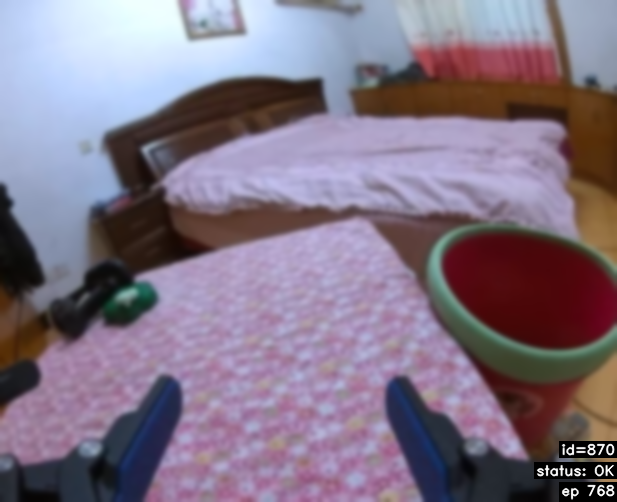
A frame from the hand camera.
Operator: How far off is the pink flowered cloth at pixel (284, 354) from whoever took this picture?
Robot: 0.31m
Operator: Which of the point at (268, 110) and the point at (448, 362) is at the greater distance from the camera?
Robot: the point at (268, 110)
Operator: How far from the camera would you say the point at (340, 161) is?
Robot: 1.38m
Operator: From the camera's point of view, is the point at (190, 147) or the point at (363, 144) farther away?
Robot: the point at (190, 147)
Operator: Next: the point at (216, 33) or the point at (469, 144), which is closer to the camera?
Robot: the point at (469, 144)
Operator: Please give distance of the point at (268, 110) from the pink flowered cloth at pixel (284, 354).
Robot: 2.63m
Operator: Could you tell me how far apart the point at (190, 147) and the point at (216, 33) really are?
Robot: 1.06m
